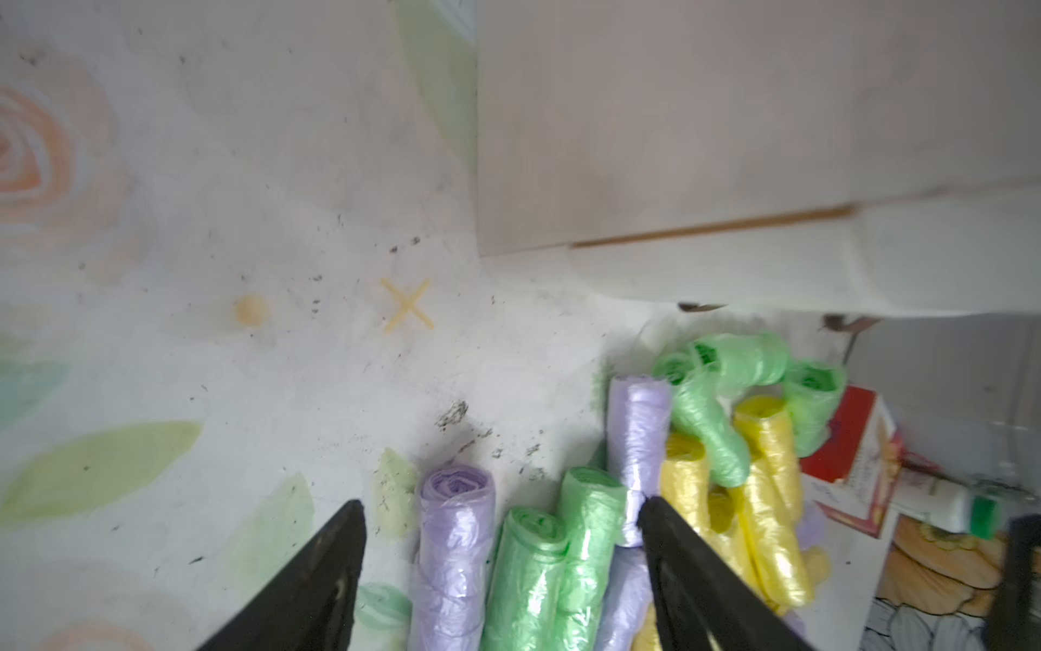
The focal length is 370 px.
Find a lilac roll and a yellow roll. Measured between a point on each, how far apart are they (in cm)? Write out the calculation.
Lilac roll: at (457, 489), depth ≈ 17.9 cm
Yellow roll: at (768, 527), depth ≈ 28.7 cm
Difference in the image plane ≈ 24.1 cm
Depth difference = 28.7 − 17.9 = 10.8 cm
Straight-line distance = √(difference in the image plane² + depth difference²) = √(24.1² + 10.8²) = 26.4 cm
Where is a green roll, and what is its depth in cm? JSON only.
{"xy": [815, 381], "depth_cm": 29.8}
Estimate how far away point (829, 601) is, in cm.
46.7
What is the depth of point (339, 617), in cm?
8.2
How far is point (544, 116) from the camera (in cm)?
13.4
